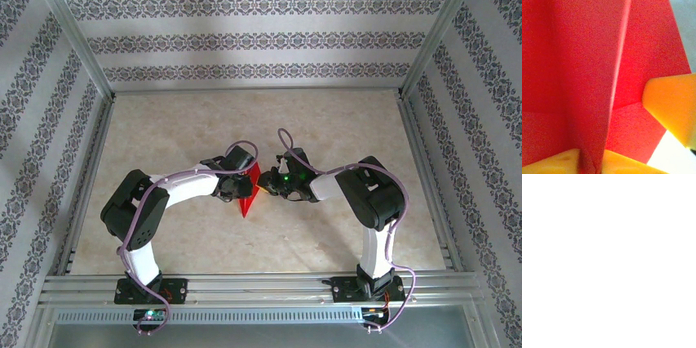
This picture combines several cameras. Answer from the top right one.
What's the spacing between the jaw tips and the paper plane seen at (538, 75)? Answer: 52mm.
